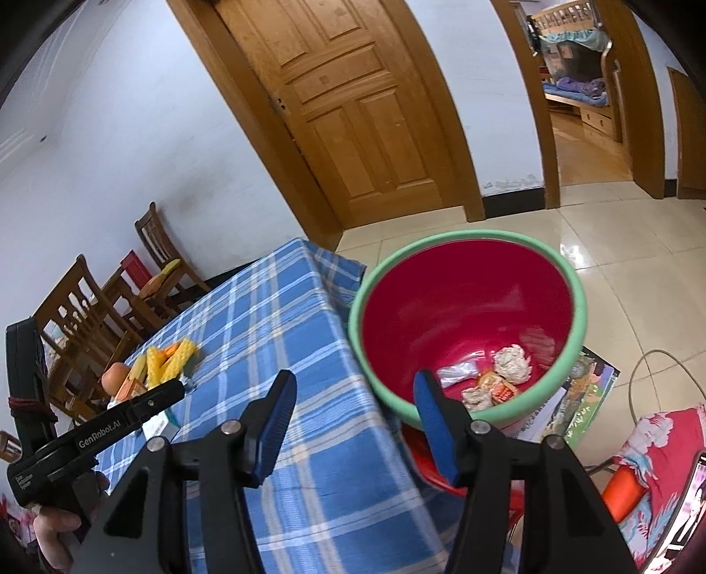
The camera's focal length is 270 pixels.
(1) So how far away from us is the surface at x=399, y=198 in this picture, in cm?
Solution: About 146.4 centimetres.
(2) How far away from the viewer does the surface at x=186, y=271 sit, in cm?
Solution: Around 169.0 centimetres.
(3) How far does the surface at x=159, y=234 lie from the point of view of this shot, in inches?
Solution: Around 58.8 inches.
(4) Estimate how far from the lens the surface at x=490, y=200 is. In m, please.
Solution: 1.130 metres.
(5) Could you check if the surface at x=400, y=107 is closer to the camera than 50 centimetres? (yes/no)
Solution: no
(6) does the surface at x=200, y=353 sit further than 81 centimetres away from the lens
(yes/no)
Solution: no
